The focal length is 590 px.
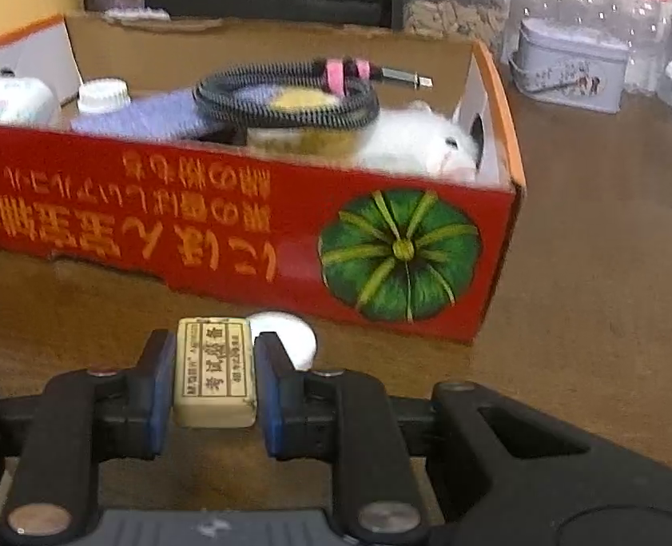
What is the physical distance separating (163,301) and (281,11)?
1.330ft

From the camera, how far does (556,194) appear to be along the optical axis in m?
0.358

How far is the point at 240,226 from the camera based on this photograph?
0.222m

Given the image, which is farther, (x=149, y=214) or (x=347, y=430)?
(x=149, y=214)

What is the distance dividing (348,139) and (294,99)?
0.034 meters

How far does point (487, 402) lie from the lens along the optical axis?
0.091m

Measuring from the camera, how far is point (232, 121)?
25.3cm

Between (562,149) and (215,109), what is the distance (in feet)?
0.928

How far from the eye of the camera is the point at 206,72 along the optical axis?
422 mm

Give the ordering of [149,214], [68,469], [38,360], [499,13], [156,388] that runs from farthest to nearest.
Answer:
[499,13] → [149,214] → [38,360] → [156,388] → [68,469]

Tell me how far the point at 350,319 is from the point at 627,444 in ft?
0.399

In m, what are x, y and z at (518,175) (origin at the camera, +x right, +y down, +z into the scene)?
(0.066, -0.033, 0.205)

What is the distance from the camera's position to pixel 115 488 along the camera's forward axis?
0.168 m

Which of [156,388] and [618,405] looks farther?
[618,405]

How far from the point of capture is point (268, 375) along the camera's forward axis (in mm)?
112

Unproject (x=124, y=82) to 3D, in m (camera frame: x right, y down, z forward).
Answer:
(-0.160, -0.145, 0.420)

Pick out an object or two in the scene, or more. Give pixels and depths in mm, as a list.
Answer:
- red printed cardboard box (140, 209): 225 mm
- dark brown wooden table (619, 305): 267 mm

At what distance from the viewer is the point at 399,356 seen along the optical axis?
9.03 inches
